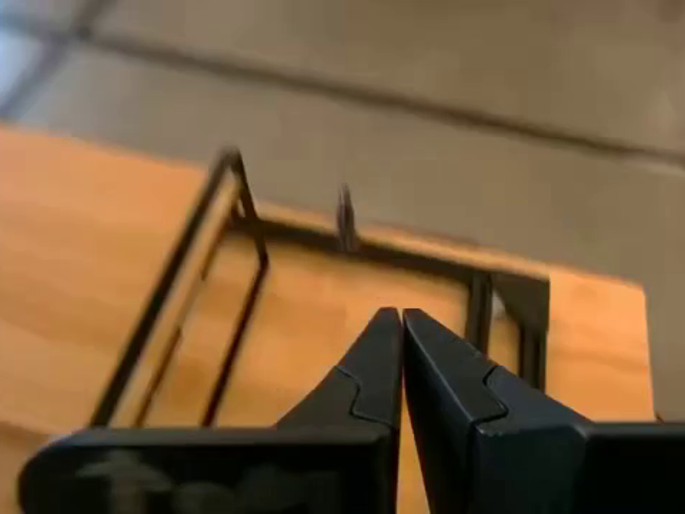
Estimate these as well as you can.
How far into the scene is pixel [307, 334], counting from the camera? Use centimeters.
Pixel [307, 334] sits about 45.0 centimeters away.
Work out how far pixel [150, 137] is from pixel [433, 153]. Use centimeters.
100.8 centimeters
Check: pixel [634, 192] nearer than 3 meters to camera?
Yes
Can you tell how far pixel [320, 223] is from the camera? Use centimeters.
It's about 49.3 centimeters away.
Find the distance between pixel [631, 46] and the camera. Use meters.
It's roughly 2.011 meters from the lens.
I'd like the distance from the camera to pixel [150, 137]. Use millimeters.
About 1658 millimeters.
